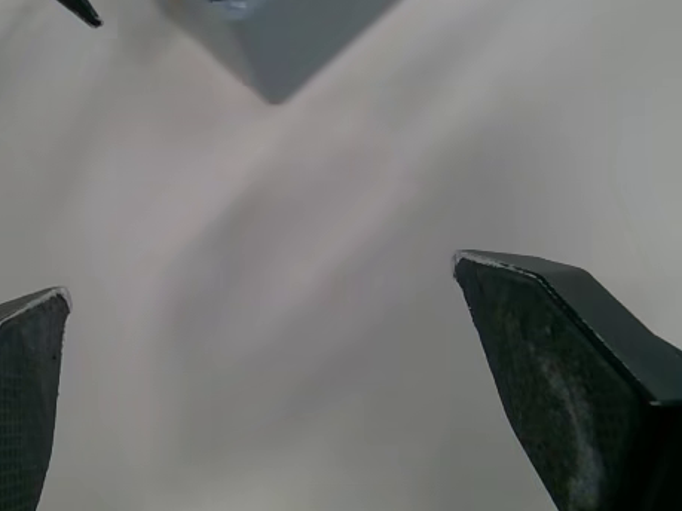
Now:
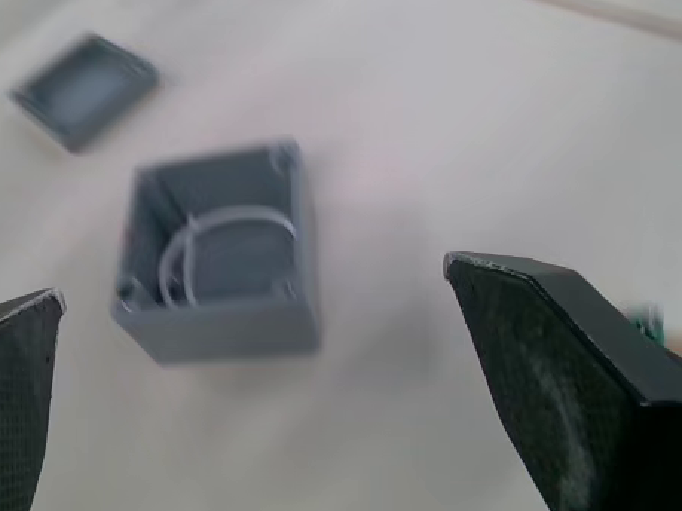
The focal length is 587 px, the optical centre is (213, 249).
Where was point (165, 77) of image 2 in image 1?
out of view
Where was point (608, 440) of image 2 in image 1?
on the gripper
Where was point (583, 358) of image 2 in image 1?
on the gripper
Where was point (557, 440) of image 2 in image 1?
on the gripper
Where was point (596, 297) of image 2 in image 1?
on the gripper
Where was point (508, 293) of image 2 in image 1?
on the gripper
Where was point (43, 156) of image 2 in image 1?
out of view
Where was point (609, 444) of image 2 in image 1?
on the gripper
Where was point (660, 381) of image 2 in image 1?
on the gripper
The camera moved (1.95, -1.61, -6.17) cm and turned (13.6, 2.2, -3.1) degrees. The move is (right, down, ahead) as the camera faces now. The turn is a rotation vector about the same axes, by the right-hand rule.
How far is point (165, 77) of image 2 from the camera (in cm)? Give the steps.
Same point in image 1: out of view, so can't triangulate
Depth by eye ≈ 36.2 cm
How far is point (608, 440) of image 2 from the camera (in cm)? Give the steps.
Same point in image 1: it moves with the camera, so can't triangulate
Depth by eye ≈ 6.3 cm
